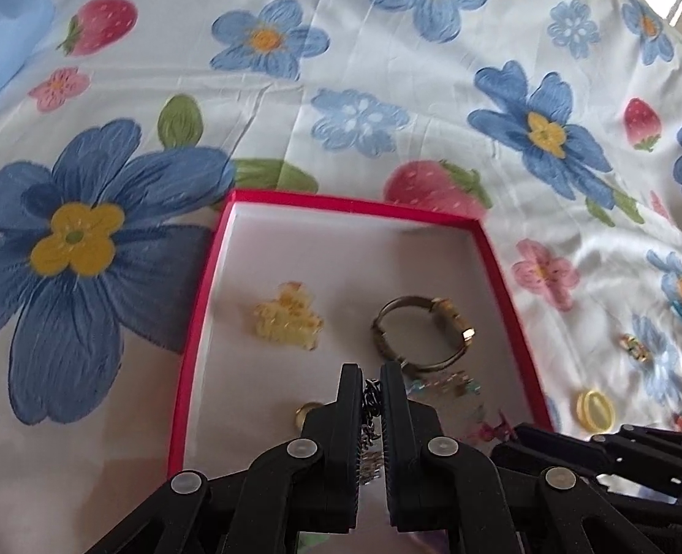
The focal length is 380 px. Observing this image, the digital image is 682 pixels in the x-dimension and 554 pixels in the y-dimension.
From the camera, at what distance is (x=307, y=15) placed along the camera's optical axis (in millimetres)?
400

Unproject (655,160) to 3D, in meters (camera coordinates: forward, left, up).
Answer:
(0.554, -0.643, 0.245)

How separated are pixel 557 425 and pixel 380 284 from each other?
0.170 meters

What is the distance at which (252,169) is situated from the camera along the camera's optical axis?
330mm

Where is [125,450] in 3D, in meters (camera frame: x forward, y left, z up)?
(0.168, 0.120, -0.094)

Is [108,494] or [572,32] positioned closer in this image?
[108,494]

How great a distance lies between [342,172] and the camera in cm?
37.0

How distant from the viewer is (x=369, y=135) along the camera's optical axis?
40.1cm

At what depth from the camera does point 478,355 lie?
0.253m

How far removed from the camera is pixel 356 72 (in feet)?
1.410

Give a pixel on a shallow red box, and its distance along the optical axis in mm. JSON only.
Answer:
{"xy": [203, 300], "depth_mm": 221}

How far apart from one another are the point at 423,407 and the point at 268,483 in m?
0.047

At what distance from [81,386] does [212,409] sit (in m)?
0.085

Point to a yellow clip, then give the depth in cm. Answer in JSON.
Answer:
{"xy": [286, 323], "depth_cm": 22.4}

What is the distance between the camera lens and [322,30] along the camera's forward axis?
41.1 centimetres

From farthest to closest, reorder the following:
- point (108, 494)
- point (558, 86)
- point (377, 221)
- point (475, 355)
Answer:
1. point (558, 86)
2. point (377, 221)
3. point (475, 355)
4. point (108, 494)

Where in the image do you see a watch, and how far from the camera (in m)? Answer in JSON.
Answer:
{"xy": [422, 333], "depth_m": 0.260}

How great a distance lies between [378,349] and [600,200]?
44.8 cm

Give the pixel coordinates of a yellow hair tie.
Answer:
(594, 409)

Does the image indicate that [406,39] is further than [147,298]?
Yes

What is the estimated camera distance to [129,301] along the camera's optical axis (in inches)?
8.85
